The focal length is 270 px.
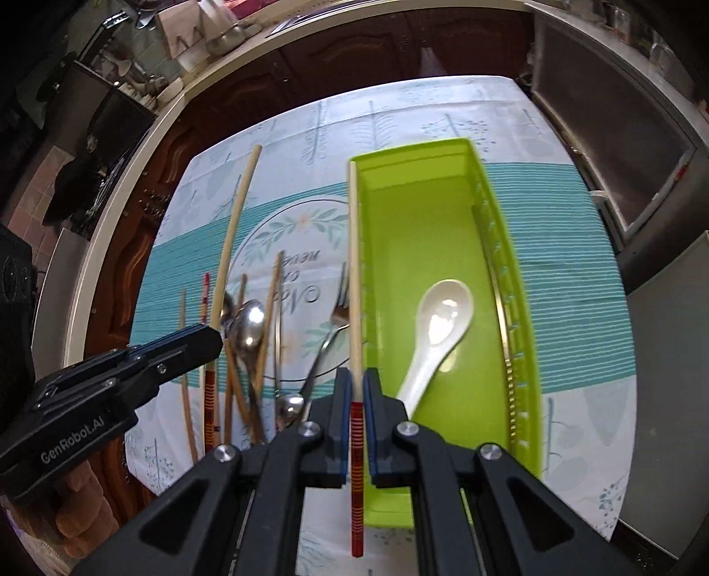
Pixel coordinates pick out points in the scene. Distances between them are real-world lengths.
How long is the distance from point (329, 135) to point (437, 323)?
0.299 m

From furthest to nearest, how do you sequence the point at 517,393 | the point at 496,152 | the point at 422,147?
the point at 496,152 > the point at 422,147 > the point at 517,393

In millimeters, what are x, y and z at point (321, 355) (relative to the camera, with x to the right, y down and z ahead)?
(-30, 43, 230)

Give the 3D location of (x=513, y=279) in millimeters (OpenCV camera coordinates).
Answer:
(106, -18, 160)

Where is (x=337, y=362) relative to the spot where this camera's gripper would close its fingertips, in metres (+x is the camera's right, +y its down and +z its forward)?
(-0.016, 0.011, 0.094)

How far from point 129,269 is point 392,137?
61.4 cm

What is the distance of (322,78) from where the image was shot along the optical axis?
0.590 metres

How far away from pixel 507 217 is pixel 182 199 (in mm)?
527

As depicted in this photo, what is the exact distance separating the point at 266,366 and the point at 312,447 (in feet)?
0.607

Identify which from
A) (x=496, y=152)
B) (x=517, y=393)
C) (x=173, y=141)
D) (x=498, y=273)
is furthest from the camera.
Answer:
(x=173, y=141)

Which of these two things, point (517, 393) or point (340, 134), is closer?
point (517, 393)

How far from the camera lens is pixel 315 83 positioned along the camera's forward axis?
0.605m

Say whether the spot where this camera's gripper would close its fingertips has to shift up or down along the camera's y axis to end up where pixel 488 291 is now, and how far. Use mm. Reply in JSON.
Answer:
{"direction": "up", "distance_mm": 47}

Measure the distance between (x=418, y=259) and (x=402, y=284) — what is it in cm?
2.6

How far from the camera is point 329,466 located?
0.221 feet

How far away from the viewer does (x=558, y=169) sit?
8.16 inches

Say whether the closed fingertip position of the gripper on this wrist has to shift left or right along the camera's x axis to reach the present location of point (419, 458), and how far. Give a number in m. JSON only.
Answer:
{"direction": "right", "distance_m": 0.017}

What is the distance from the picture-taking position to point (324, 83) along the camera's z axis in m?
0.608

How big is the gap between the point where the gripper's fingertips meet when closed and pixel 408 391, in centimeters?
5.3

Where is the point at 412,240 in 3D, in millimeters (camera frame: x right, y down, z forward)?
(50, -57, 231)

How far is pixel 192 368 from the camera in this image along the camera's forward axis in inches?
4.66

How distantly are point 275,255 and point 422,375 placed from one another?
0.650ft

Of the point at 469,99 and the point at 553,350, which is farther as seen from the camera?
the point at 469,99

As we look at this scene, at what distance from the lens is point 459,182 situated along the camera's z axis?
233 mm

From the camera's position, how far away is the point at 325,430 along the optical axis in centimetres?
8.1

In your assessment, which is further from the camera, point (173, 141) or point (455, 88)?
point (173, 141)

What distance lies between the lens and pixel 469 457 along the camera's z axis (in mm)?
68
